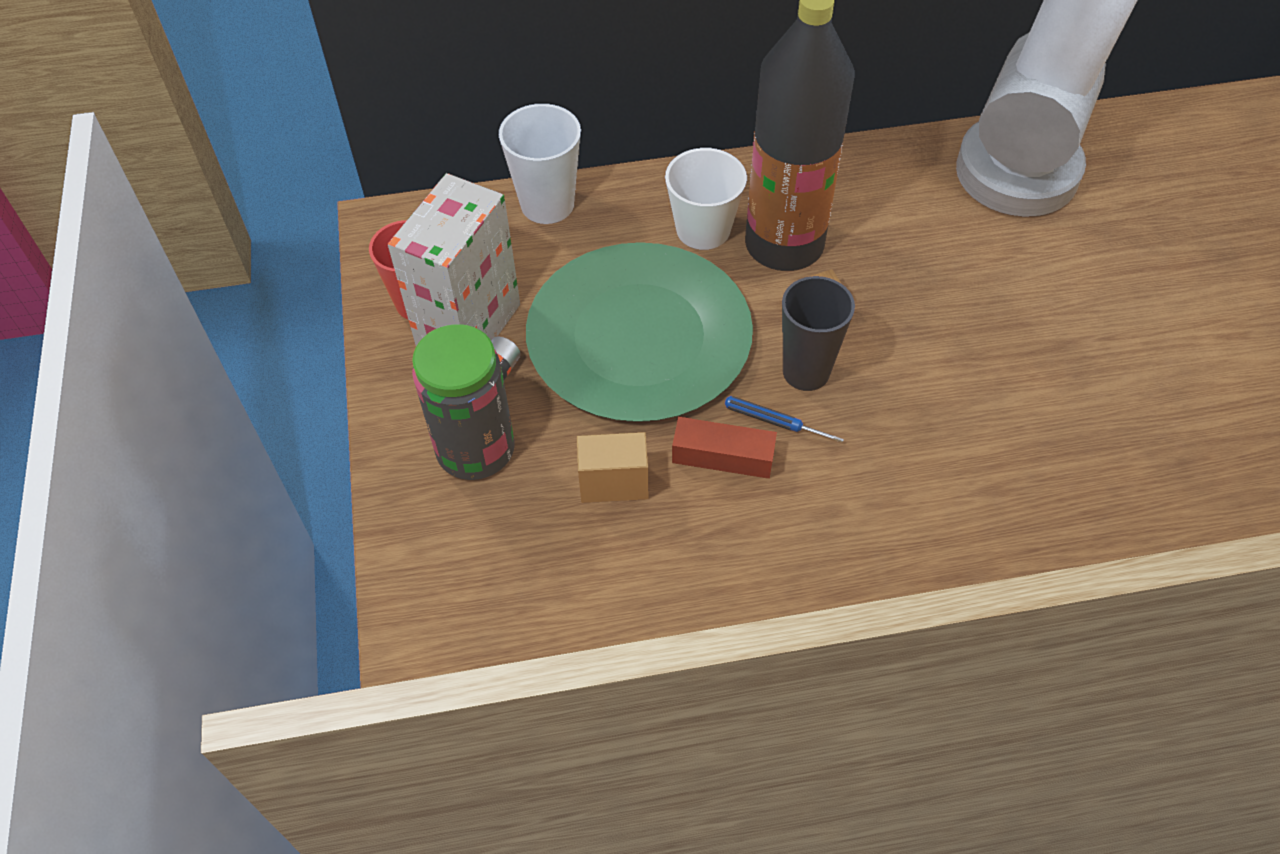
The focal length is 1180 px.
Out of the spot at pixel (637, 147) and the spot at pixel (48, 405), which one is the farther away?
The spot at pixel (637, 147)
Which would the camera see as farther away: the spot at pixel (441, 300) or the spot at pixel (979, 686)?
The spot at pixel (441, 300)
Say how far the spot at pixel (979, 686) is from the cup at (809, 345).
Approximately 45.3 cm
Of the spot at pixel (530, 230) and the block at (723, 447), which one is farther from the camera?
The spot at pixel (530, 230)
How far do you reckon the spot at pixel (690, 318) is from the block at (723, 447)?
Approximately 18.2 cm
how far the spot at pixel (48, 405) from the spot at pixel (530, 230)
Approximately 53.2 cm
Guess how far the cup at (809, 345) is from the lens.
Approximately 111.4 cm
